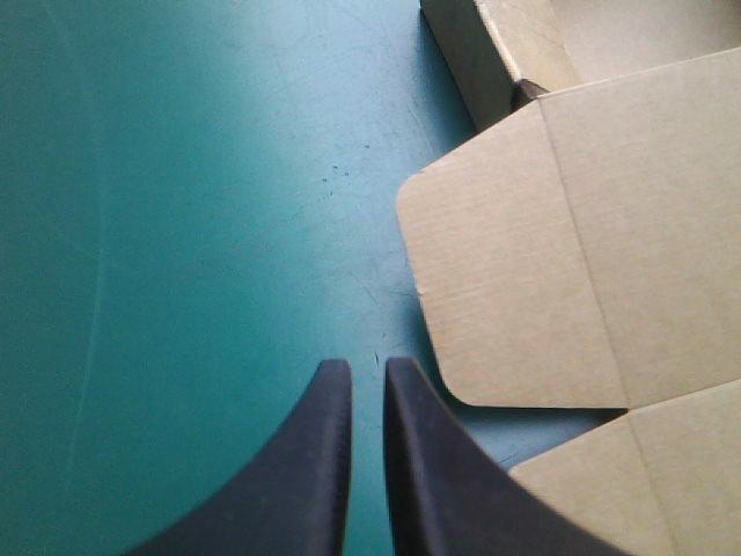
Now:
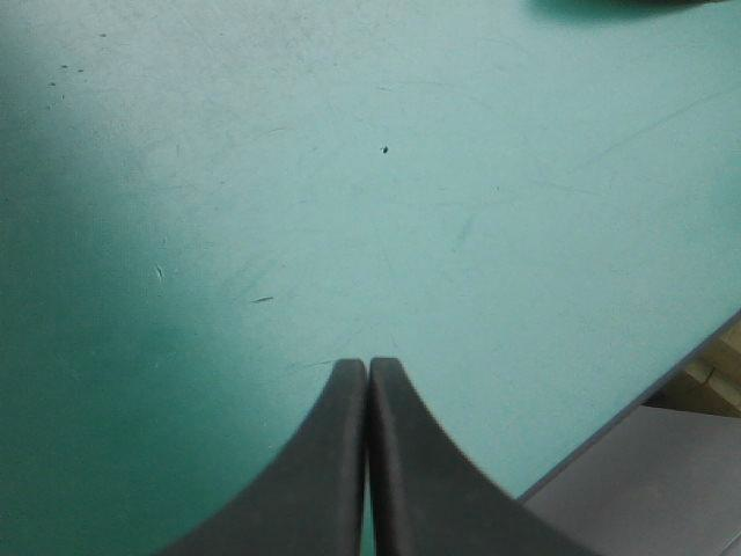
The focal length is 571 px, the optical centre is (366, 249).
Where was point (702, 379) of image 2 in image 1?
out of view
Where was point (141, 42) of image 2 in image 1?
[394, 160]
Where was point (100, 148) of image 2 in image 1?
[350, 245]
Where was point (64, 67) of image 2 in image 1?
[334, 168]
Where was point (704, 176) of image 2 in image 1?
out of view
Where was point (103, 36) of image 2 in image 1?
[367, 147]
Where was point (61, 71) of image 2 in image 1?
[332, 170]
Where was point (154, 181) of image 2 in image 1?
[384, 284]
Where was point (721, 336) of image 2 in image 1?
out of view
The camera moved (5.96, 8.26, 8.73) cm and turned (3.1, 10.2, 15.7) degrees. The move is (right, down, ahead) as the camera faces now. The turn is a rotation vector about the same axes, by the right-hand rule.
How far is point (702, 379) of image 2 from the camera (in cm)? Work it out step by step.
Same point in image 1: out of view, so can't triangulate
Depth by eye ≈ 23.5 cm
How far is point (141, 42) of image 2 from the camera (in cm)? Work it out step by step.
Same point in image 1: (394, 160)
Lens distortion: small
With the camera's turn undone = (394, 160) rotated by (-3.1, -10.2, -15.7) degrees = (272, 200)
Disparity in y = 200 - 42 = 158 px
Pixels from centre = 200 - 249 = -49 px
Depth = (focal length · move down - pixels from centre · move ahead) / disparity = (571 · 8.26 - (-49) · 8.73) / 158 = (4716.46 - (-427.77)) / 158 = 5144.23 / 158 = 32.6 cm
